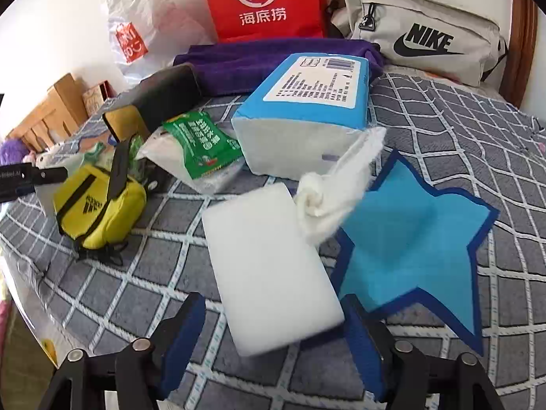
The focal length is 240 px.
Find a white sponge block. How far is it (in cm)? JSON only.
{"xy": [277, 294], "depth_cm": 10.6}
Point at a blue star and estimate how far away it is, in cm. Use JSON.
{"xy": [410, 241], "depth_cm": 13.4}
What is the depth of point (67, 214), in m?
0.16
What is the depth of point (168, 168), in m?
0.19
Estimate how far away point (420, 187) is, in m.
0.16
